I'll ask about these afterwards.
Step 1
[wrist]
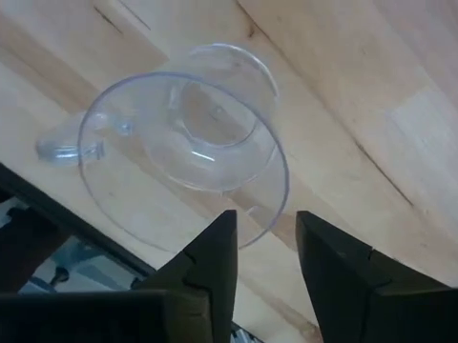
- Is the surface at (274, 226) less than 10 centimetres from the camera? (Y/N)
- N
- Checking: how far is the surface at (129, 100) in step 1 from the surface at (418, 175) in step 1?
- Estimated: 17.9 centimetres.
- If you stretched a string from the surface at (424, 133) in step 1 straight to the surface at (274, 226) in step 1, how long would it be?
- About 11.0 centimetres apart.
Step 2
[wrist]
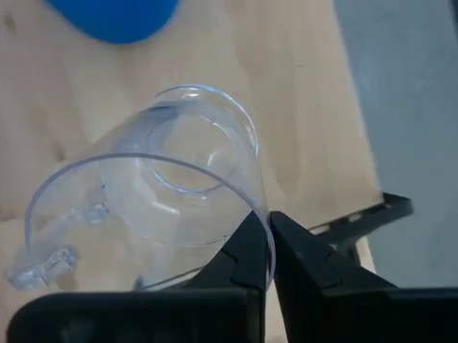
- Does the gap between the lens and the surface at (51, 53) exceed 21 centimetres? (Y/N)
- Y
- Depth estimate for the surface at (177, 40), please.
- Roughly 21.7 centimetres from the viewpoint.
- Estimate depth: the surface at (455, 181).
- Close to 128.5 centimetres.
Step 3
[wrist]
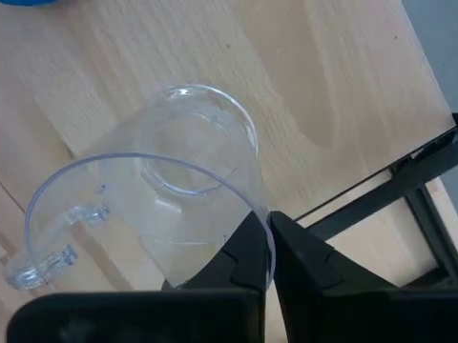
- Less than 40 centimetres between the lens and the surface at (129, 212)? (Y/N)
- Y
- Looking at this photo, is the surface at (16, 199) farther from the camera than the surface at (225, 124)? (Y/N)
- Y
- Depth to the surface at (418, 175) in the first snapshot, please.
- It's roughly 18.2 centimetres from the lens.
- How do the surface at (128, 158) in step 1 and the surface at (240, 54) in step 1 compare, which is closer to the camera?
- Closer: the surface at (240, 54) in step 1
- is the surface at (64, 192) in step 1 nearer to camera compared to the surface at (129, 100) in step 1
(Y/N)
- N
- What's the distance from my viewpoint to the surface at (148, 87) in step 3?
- Close to 17.2 centimetres.
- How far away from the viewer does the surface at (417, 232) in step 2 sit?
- It's roughly 126.8 centimetres from the lens.
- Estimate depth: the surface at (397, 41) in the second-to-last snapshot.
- Maybe 123.9 centimetres.
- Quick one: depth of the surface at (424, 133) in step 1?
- The depth is 16.9 centimetres.
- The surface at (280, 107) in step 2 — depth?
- The surface at (280, 107) in step 2 sits about 22.9 centimetres away.
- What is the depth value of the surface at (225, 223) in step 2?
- Maybe 18.0 centimetres.
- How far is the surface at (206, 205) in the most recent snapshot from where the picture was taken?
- About 18.4 centimetres from the camera.
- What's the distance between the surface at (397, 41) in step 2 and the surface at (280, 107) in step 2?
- Roughly 130.3 centimetres.
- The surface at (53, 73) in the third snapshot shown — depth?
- I'd estimate 17.0 centimetres.
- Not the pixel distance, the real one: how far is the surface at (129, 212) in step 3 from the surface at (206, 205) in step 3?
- Estimated: 4.7 centimetres.
